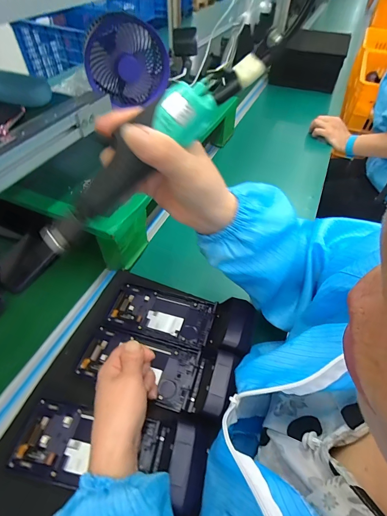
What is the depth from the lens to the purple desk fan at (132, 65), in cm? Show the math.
Opposite edges: (123, 11), (123, 107)
True size parallel to the image plane ≈ 18.5 cm
Apparent size = 107 - 11 = 96 px
Focal length ≈ 290 px
Depth = focal length × true size / apparent size = 290 × 18.5 / 96 = 55.9 cm
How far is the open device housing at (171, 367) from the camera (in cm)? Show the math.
Opposite edges: (80, 358), (234, 389)
True size parallel to the image plane ≈ 21.5 cm
Apparent size = √((234 - 80)² + (389 - 358)²) = 157 px
Depth = focal length × true size / apparent size = 290 × 21.5 / 157 = 39.7 cm
